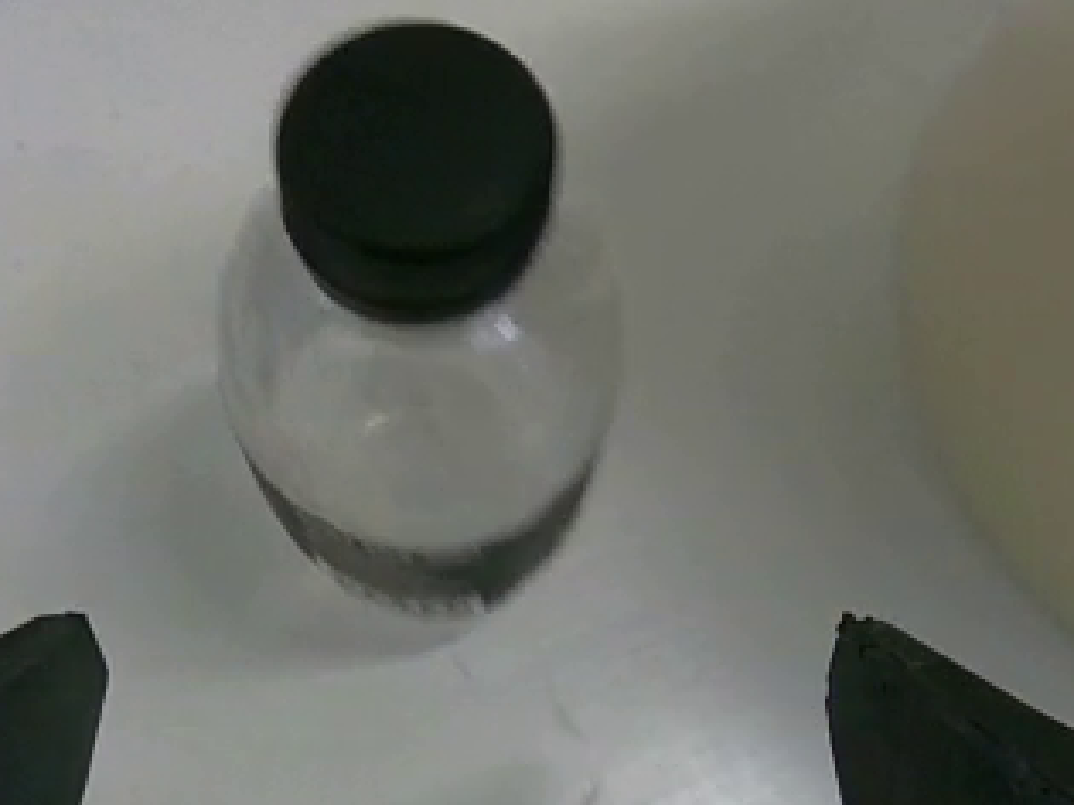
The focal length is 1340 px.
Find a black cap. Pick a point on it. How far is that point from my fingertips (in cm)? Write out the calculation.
Where the fingertips would meet: at (449, 659), depth ≈ 14.9 cm
Black cap: at (417, 134), depth ≈ 14.3 cm
Ahead = object depth − fingertip depth = 14.3 − 14.9 = -0.6 cm
Right of the fingertips ≈ -0.3 cm
Down from the fingertips ≈ -5.7 cm
Total distance = √(ahead² + right² + down²) = √((-0.6)² + (-0.3)² + (-5.7)²) = 5.7 cm
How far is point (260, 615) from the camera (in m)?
0.259
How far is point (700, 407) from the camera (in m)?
0.281
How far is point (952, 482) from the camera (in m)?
0.274
